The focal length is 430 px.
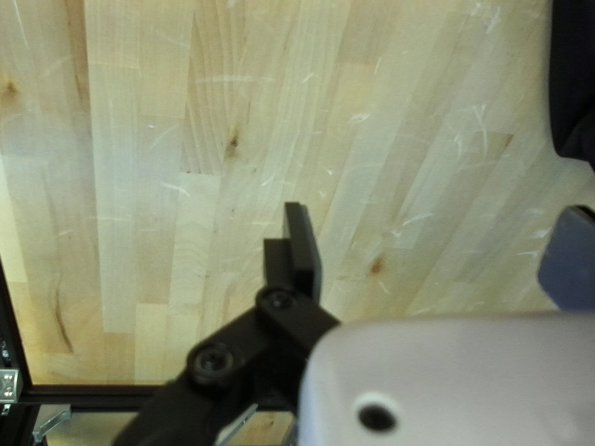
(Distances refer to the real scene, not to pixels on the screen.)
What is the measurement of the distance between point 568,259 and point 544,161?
8.33 inches

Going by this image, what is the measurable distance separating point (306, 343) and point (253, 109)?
198 mm

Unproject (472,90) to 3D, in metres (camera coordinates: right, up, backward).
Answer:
(0.110, 0.085, -0.288)

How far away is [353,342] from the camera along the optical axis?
0.089m

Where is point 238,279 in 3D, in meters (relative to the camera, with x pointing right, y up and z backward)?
(-0.051, -0.048, -0.366)

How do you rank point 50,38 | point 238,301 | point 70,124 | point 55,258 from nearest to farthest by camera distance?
1. point 50,38
2. point 70,124
3. point 55,258
4. point 238,301

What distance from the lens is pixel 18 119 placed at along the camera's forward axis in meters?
0.245

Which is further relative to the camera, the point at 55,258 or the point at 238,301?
the point at 238,301

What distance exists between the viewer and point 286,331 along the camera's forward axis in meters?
0.105

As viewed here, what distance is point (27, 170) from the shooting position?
26.7 cm

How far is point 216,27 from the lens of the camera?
9.18 inches

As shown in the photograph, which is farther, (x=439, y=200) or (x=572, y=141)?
(x=439, y=200)

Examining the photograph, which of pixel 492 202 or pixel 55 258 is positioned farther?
pixel 492 202

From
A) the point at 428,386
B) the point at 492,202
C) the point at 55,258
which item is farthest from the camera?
the point at 492,202

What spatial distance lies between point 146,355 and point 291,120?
27.9 cm

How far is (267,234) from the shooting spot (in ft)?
1.110

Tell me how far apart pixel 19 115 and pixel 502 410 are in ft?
0.912

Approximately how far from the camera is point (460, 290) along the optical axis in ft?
1.394

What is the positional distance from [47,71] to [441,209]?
29.0cm

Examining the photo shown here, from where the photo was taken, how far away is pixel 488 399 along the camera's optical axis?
73mm

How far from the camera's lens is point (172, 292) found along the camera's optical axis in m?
0.363

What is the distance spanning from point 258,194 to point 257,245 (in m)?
0.050

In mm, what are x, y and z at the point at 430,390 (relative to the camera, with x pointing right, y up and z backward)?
(22, -28, -77)
